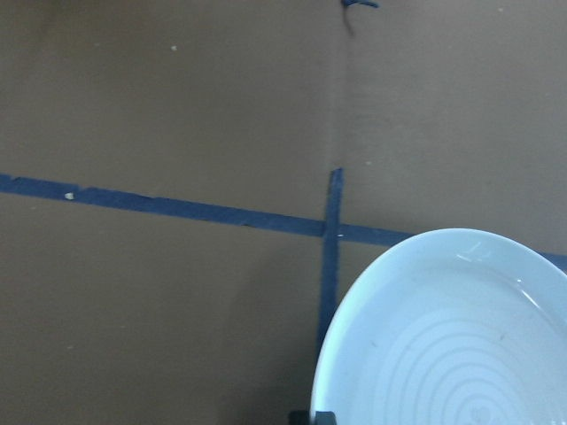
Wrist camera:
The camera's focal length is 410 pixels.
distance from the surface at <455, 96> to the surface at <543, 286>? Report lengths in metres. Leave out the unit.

0.148

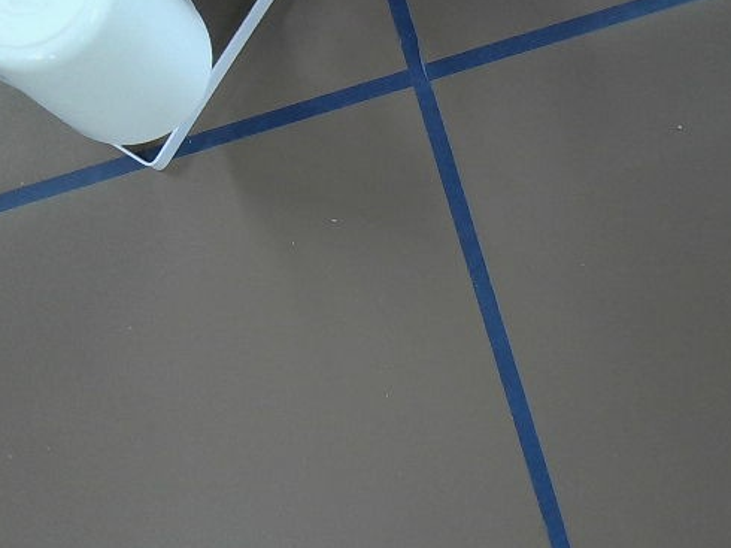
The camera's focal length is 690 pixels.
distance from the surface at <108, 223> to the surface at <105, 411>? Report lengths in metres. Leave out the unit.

0.104

